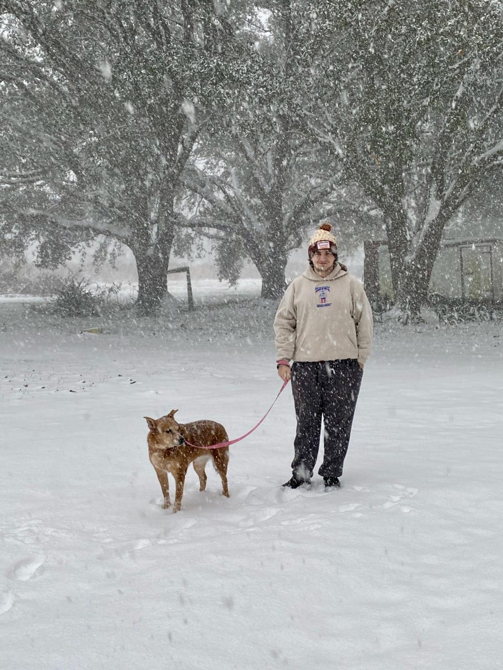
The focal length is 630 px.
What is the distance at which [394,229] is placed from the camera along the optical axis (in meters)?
21.0

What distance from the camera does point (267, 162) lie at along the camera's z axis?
28062 mm

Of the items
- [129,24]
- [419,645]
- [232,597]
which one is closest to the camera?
[419,645]

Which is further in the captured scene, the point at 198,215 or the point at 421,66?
the point at 198,215

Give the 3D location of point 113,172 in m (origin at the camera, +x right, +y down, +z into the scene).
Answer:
(-5.50, -6.47, 24.91)

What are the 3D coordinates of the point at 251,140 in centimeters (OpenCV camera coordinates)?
(-1, -783, 2520)

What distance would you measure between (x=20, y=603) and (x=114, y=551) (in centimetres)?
84

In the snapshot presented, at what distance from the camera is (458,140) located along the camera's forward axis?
22.3 metres

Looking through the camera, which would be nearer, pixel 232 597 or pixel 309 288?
pixel 232 597

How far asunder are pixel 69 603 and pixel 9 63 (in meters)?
23.2

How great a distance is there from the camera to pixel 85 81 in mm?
22562

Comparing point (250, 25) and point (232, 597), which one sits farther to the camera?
point (250, 25)

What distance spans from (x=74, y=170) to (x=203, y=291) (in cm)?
3742

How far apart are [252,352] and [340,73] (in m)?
8.43

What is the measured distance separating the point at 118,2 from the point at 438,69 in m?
10.4

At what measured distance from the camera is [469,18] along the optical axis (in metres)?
16.2

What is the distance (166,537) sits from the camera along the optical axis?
4480 millimetres

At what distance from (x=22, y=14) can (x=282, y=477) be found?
20.4 meters

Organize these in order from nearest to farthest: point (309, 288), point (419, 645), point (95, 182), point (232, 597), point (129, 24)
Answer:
point (419, 645)
point (232, 597)
point (309, 288)
point (129, 24)
point (95, 182)

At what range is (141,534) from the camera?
457 cm

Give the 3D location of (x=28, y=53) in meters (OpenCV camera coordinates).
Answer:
(-8.30, -10.48, 23.30)

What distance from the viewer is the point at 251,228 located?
29359 millimetres

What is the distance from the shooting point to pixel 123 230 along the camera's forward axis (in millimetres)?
27297
